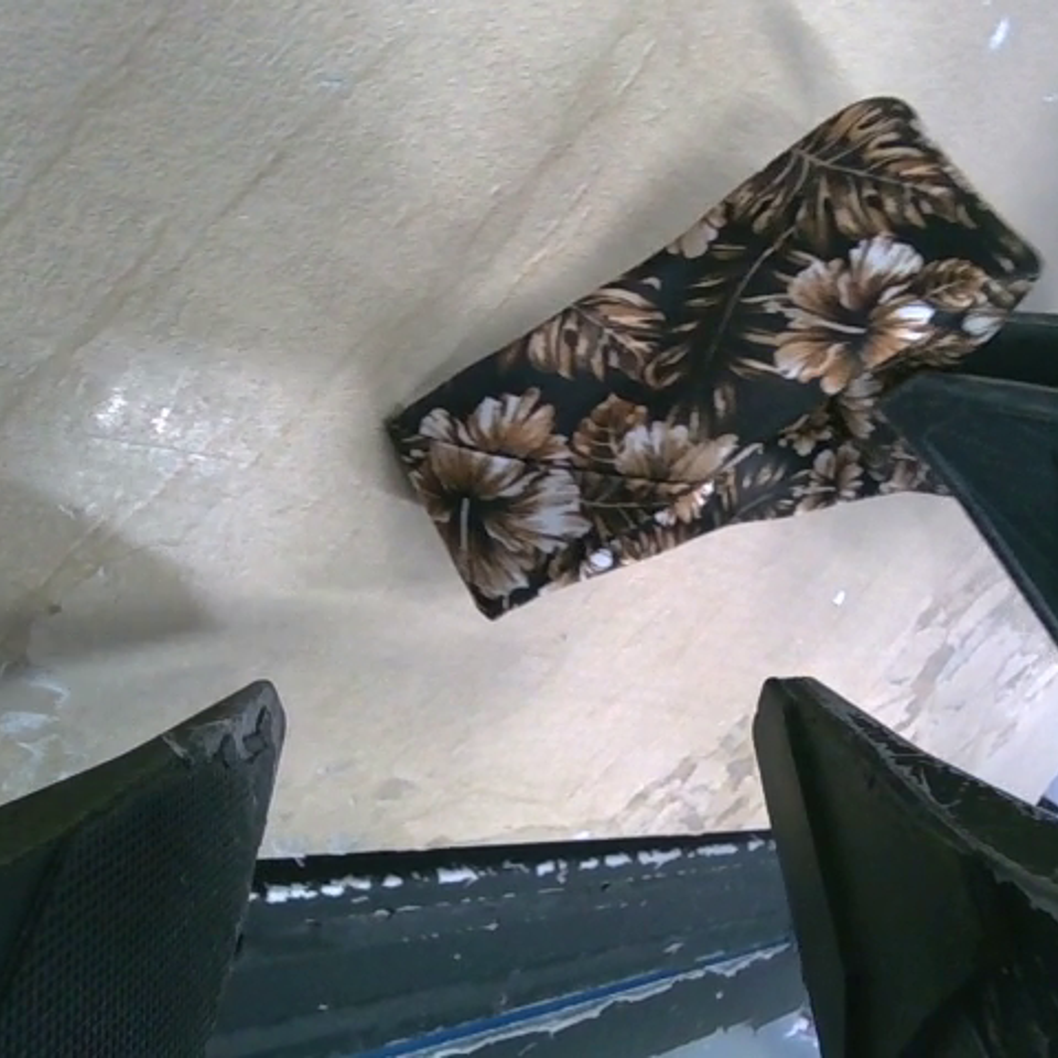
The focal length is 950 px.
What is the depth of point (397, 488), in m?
0.17
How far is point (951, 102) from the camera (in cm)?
21.2
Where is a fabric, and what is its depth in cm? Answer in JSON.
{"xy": [666, 419], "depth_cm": 13.9}
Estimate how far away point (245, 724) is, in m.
0.13
